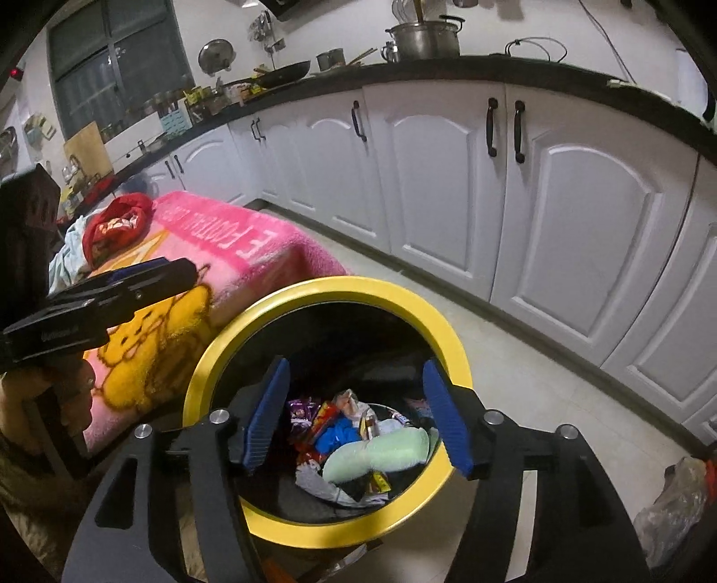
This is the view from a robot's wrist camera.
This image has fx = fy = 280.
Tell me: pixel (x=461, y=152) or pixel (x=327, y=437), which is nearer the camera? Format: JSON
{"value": "pixel (x=327, y=437)"}
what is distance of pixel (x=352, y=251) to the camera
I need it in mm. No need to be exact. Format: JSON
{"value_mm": 1218}
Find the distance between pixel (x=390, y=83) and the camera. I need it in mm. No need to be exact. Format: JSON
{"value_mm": 511}
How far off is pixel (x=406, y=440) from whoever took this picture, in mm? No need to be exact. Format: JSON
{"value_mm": 280}
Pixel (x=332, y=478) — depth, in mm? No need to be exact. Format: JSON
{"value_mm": 267}
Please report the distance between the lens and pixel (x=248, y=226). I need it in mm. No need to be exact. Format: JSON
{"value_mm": 359}
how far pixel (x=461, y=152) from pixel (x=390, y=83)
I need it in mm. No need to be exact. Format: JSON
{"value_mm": 243}
